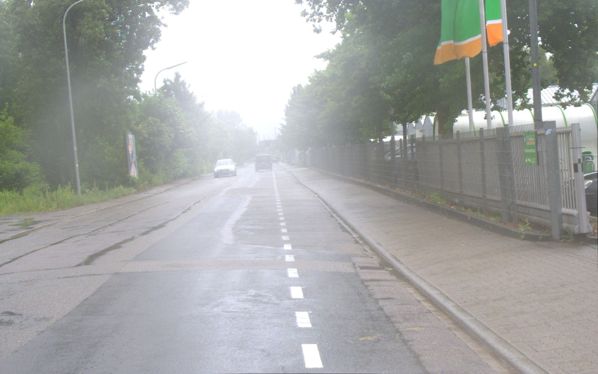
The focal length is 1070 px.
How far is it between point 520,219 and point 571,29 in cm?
1035

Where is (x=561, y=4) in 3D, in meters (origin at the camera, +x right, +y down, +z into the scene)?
(6.48, -4.35, 26.10)

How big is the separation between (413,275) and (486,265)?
3.35ft

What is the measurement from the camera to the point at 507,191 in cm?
2010

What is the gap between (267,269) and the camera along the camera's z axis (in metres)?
14.7

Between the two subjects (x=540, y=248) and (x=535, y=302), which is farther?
(x=540, y=248)

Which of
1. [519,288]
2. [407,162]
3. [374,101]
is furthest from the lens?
[374,101]

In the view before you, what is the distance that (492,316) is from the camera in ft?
33.5

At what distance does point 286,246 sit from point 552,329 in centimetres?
977

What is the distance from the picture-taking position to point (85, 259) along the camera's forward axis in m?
17.2

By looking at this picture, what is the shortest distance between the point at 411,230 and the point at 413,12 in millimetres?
9014

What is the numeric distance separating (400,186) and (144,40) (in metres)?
30.8

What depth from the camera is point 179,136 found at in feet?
259

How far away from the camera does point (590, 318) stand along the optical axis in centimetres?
936

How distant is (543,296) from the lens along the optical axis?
11.0 metres

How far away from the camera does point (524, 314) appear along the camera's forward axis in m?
10.1

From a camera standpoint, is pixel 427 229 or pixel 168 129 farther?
pixel 168 129

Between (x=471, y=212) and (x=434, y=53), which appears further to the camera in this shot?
(x=434, y=53)

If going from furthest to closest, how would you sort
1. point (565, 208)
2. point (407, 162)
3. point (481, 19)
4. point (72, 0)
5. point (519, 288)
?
point (72, 0) → point (407, 162) → point (481, 19) → point (565, 208) → point (519, 288)

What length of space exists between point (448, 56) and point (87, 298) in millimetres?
17494

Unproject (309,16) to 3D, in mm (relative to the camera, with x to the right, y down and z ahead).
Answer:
(317, -4355, 28122)

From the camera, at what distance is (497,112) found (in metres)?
27.5

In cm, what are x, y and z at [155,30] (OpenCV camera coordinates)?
(-817, -880, 6181)
